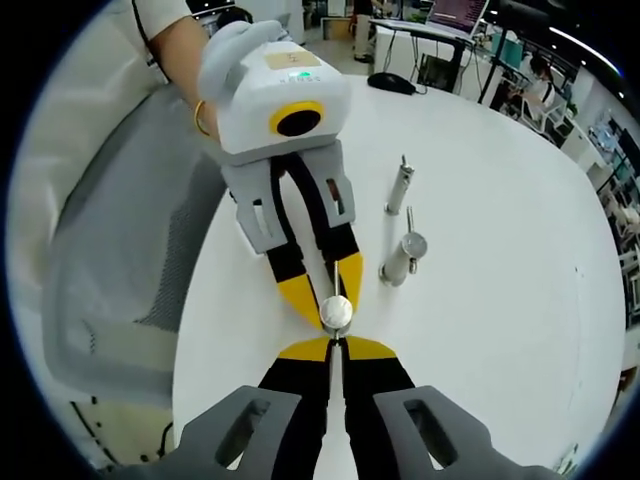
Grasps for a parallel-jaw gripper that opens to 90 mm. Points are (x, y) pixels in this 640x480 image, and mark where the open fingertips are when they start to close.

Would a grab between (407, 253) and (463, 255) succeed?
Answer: No

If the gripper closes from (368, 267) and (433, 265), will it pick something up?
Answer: Yes

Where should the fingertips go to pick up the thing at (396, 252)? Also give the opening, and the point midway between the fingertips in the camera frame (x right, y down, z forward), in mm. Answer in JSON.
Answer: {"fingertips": [[401, 301], [402, 234]], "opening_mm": 57, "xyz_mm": [56, 17, 159]}

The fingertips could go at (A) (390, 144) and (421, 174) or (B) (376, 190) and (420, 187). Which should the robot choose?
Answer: B

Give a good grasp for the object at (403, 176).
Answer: [[382, 183], [415, 197]]

